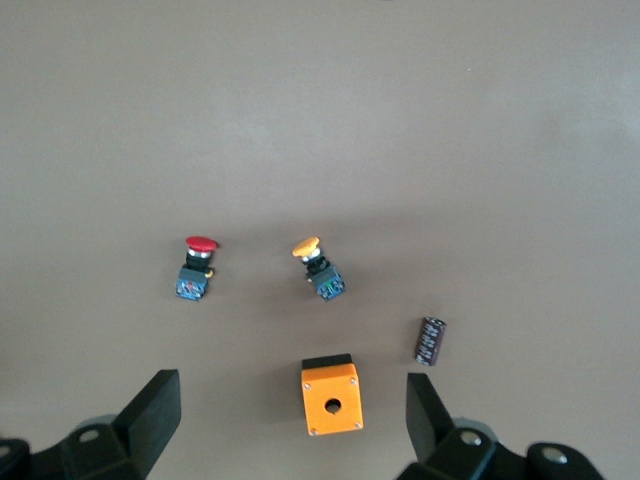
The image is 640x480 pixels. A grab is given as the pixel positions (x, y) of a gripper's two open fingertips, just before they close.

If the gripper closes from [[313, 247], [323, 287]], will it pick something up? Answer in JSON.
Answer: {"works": false, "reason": "too_narrow"}

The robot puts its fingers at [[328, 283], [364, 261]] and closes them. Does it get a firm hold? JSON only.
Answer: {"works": false, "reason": "finger_hits_object"}

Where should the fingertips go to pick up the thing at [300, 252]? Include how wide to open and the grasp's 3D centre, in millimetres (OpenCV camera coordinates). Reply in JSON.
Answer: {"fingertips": [[300, 278], [336, 257]], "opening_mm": 57, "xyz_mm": [-5, 35, 523]}

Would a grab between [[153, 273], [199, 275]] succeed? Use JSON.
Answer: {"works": false, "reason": "finger_hits_object"}

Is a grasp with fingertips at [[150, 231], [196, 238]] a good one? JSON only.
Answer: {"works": false, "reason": "finger_hits_object"}

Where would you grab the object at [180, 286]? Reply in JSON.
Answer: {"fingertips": [[177, 262], [221, 272]]}

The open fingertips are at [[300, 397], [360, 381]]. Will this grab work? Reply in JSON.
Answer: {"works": true}

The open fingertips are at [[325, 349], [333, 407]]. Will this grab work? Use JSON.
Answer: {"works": false, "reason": "finger_hits_object"}

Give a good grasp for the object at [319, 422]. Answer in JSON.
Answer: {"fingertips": [[298, 397], [363, 388]]}

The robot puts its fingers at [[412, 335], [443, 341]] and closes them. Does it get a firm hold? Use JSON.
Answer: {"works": true}

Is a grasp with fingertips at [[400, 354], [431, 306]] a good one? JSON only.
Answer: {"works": false, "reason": "slips"}

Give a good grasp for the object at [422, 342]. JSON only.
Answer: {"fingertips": [[412, 362], [446, 316]]}

